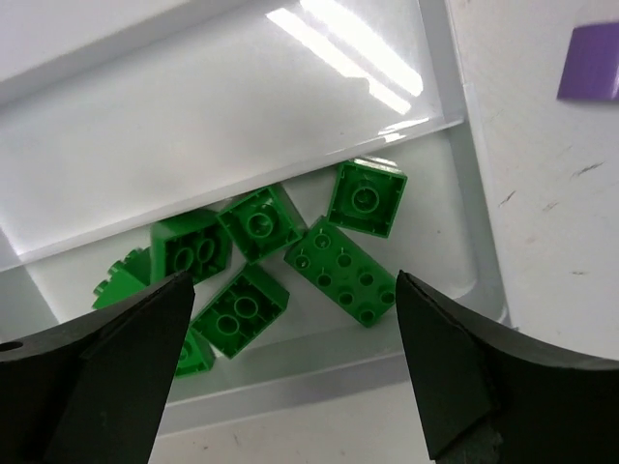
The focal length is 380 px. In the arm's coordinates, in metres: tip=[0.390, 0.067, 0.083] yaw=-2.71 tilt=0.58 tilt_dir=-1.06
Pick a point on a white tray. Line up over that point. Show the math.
White tray: pixel (248, 97)
Going straight down, the gripper lands at: (303, 237)
Offset right in the picture ≈ -0.029 m
Offset up in the picture ≈ 0.071 m
Picture right, in the arm's axes = (cos(yaw), sin(yaw)) = (cos(-2.71), sin(-2.71)) = (-0.908, -0.418)
Picture up, in the arm's axes = (-sin(yaw), cos(yaw)) = (0.418, -0.908)
Move = offset right · picture right + offset up · picture up = -0.029 · (-0.908, -0.418) + 0.071 · (0.418, -0.908) = (0.056, -0.052) m
Target = tip + move = (0.390, 0.067) + (0.056, -0.052) = (0.446, 0.015) m
Length of the move = √(0.056² + (-0.052)²) = 0.076 m
Lined up already (within 0.02 m)? 0.076 ≥ 0.02, so no
